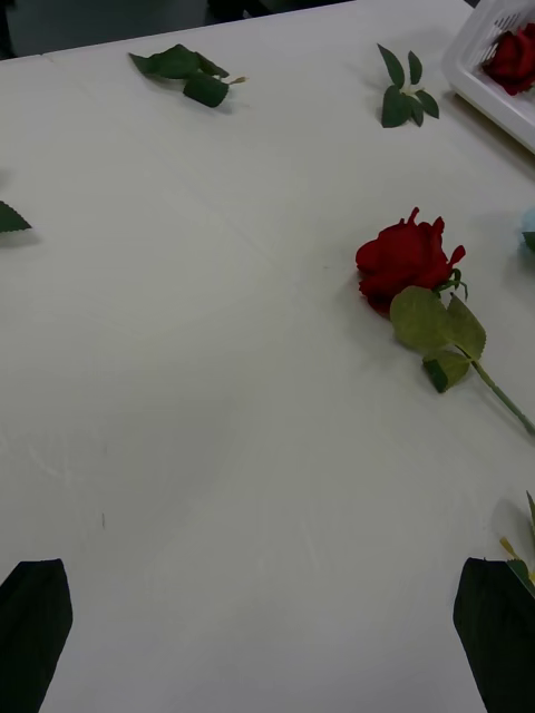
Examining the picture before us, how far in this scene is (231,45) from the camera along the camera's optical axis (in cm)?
50.1

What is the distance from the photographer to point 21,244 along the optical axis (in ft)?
0.946

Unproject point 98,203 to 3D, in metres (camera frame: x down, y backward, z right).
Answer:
(-0.115, -0.326, -0.125)

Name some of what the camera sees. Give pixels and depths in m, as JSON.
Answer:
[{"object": "red rose", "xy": [516, 56], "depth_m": 0.643}]

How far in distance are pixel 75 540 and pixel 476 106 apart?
69.7 cm

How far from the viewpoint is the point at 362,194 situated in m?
0.439

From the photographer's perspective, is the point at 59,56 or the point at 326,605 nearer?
the point at 326,605

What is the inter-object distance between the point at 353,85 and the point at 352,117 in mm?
76

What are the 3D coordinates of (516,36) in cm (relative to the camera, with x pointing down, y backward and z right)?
(-47.2, -63.6, 37.0)

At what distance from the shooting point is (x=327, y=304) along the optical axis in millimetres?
349

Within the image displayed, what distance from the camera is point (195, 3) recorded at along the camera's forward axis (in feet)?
6.913

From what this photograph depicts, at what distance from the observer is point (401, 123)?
1.764ft

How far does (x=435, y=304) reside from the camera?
334mm

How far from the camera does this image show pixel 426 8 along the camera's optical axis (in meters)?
0.782

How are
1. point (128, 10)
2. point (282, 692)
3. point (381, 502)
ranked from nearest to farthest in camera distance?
point (282, 692) → point (381, 502) → point (128, 10)

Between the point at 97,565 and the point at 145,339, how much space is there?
0.440 feet

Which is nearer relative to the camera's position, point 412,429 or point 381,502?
point 381,502

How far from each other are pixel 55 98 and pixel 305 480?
37.1cm
